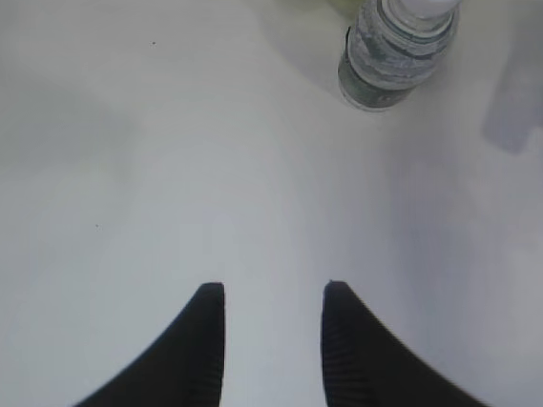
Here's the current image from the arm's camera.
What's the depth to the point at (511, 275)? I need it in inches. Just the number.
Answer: 14.9
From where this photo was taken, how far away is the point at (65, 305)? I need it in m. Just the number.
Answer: 0.403
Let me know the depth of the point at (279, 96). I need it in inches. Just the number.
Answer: 15.4
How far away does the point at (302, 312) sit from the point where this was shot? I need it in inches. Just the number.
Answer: 15.3
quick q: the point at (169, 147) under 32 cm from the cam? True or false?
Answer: False.
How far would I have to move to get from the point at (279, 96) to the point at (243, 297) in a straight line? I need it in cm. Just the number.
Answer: 17.1
